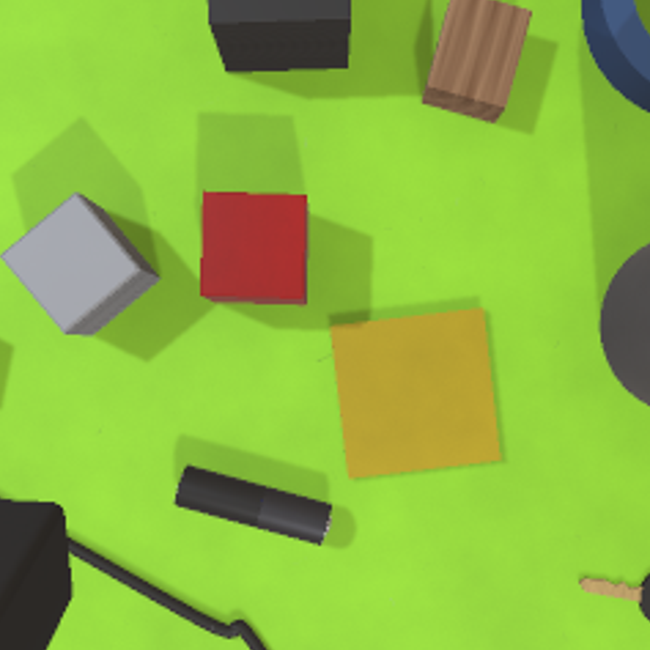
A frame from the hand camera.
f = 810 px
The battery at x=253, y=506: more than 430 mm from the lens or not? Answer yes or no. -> No
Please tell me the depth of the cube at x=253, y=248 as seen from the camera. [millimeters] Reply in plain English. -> The camera is separated from the cube at x=253, y=248 by 316 mm.
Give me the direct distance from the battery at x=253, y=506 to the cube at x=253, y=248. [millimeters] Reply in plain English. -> The straight-line distance between the battery at x=253, y=506 and the cube at x=253, y=248 is 107 mm.
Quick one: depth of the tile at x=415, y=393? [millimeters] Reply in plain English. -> Relative to the camera, the tile at x=415, y=393 sits at a depth of 348 mm.
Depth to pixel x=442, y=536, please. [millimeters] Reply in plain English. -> In this image, the depth of pixel x=442, y=536 is roughly 351 mm.
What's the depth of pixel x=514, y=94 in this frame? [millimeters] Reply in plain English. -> Seen from the camera, pixel x=514, y=94 lies at a depth of 359 mm.
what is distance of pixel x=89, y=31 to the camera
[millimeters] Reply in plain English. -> In this image, the depth of pixel x=89, y=31 is roughly 361 mm.
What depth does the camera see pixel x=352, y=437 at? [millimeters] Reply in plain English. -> Pixel x=352, y=437 has a depth from the camera of 347 mm.
